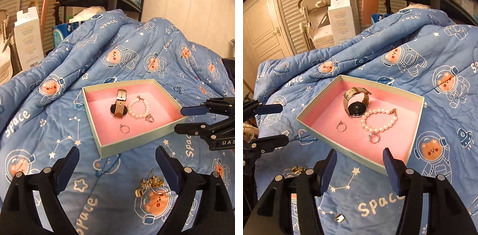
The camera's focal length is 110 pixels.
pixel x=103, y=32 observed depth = 272 millimetres
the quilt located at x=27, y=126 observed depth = 168 millimetres
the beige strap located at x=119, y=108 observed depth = 220 millimetres
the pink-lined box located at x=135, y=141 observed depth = 174 millimetres
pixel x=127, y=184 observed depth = 153 millimetres
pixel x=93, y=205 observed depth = 122 millimetres
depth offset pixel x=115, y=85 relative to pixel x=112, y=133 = 42 millimetres
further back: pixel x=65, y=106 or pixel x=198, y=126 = Pixel x=65, y=106
